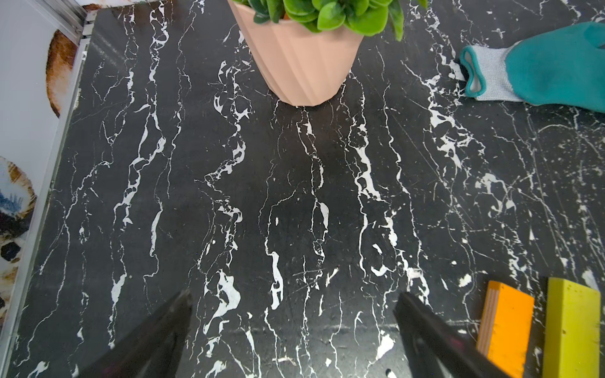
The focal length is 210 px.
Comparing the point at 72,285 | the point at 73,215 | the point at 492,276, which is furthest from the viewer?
the point at 73,215

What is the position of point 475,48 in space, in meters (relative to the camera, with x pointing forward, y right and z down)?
(0.256, 0.217, -0.155)

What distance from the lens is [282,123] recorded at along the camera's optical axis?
0.266m

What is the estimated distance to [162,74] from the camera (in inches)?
11.83

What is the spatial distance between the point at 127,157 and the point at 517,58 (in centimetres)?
48.4

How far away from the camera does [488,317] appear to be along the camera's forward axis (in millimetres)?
192

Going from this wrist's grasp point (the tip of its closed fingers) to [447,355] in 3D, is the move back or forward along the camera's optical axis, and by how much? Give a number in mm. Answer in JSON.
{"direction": "back", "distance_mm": 25}

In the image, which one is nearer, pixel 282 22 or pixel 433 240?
pixel 282 22

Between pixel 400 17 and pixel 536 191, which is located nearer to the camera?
pixel 400 17

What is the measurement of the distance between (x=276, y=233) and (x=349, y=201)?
86 mm

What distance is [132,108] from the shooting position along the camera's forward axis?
0.289m

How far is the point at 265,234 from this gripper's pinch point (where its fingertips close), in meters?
0.141

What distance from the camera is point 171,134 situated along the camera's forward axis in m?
0.274

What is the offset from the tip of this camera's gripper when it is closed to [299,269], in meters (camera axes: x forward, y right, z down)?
(0.125, 0.004, 0.032)

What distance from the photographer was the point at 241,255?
0.229m

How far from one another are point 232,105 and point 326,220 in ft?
0.607

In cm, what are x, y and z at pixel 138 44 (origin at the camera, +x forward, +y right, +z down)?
(31.9, -23.8, -19.9)

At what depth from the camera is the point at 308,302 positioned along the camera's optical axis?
8.35 inches

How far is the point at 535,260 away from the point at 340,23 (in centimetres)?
27.4

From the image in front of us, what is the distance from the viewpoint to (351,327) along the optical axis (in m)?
0.204

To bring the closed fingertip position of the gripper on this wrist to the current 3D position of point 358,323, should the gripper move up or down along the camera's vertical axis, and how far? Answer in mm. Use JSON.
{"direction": "down", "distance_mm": 75}

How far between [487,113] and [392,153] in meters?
0.122

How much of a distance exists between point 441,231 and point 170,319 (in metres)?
0.244

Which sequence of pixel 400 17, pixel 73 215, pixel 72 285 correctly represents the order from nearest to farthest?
pixel 400 17 < pixel 72 285 < pixel 73 215

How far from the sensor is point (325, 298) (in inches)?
8.34

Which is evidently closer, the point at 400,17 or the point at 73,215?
the point at 400,17

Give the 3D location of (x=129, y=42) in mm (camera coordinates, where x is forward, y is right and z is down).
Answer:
(322, -253, -203)
